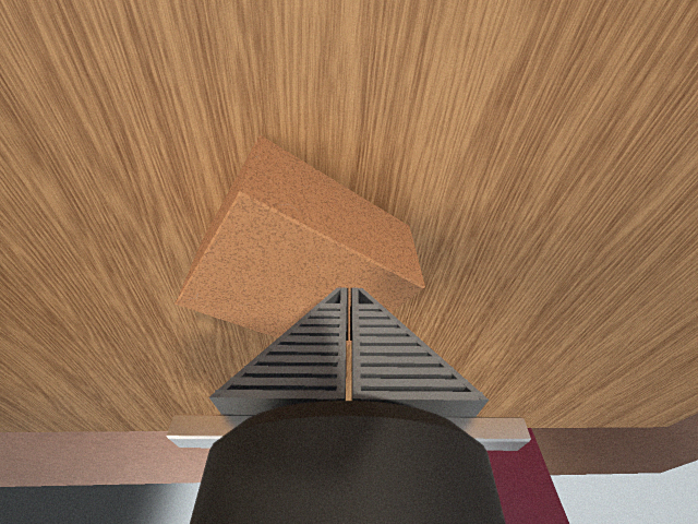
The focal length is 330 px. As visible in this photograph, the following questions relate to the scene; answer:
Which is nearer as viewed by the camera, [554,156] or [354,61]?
[354,61]

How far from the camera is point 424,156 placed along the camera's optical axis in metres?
0.150

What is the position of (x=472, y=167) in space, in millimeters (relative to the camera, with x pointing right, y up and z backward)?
(58, 44, -155)

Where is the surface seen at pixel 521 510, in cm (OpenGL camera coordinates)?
(107.8, -154.8, -205.7)

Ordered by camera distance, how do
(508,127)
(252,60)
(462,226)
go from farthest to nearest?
(462,226) → (508,127) → (252,60)

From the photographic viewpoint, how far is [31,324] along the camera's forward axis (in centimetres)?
22.8

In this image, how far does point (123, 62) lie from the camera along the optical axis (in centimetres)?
12.0

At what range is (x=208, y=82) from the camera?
0.125 m

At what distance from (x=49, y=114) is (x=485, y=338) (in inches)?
11.39

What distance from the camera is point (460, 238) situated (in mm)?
186

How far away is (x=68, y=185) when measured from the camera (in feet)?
0.504

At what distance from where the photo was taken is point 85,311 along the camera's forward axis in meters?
0.220

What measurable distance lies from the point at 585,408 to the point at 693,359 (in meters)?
0.118

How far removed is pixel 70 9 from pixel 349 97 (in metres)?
0.096

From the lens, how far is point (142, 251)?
0.184 metres

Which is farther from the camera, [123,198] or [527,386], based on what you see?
[527,386]

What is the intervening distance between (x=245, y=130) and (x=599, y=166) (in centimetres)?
16.3
